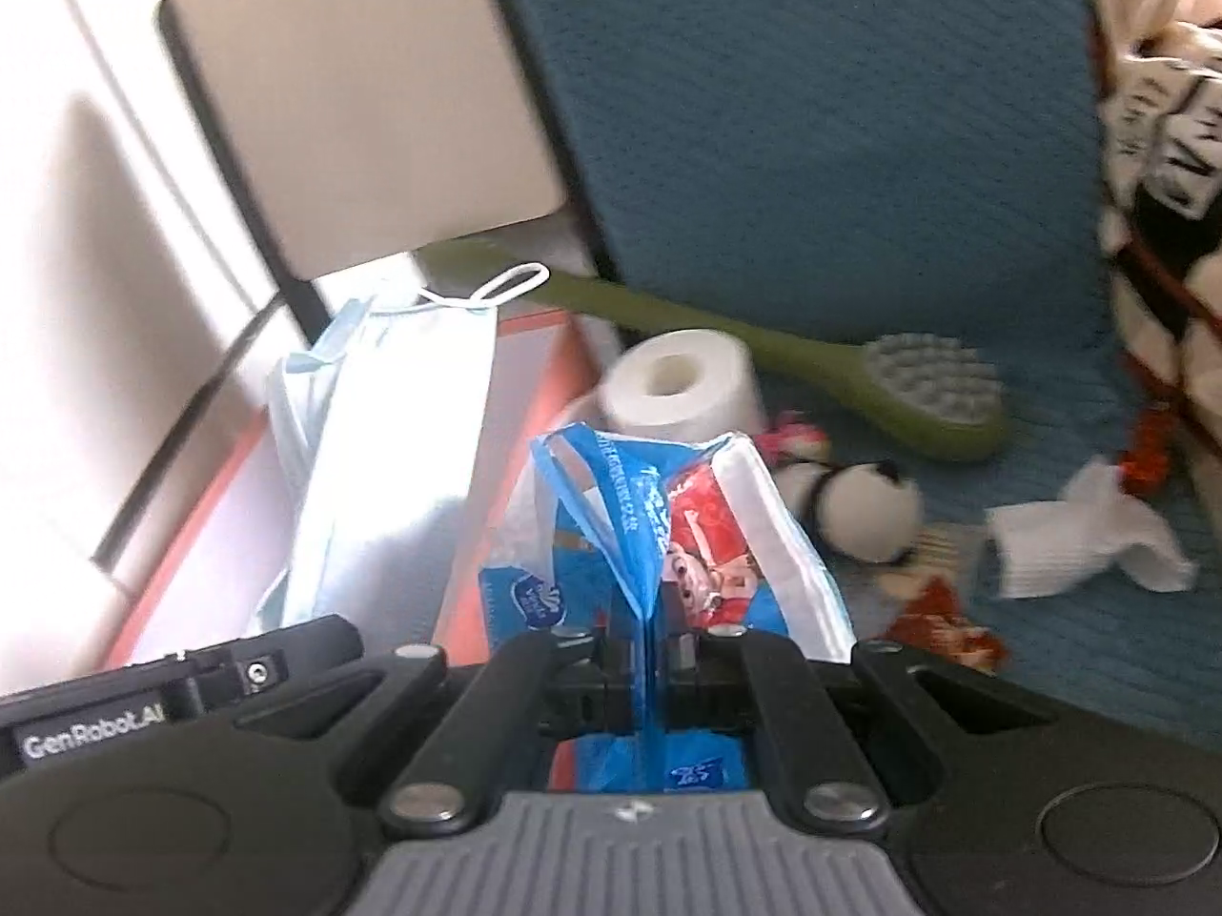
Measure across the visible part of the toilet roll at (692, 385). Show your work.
Real size ≈ 9.9 cm
Edges: (595, 400), (754, 377)
Size in pixels = √((754 − 595)² + (400 − 377)²) = 161 px
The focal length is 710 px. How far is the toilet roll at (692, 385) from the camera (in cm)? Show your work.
Distance = focal length × real size ÷ size in pixels = 710 × 9.9 ÷ 161 = 43.7 cm
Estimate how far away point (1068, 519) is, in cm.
34.2
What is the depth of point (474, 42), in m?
0.420
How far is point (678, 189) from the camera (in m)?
0.448
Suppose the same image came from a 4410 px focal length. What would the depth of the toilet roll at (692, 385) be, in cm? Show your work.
Distance = focal length × real size ÷ size in pixels = 4410 × 9.9 ÷ 161 = 271.2 cm
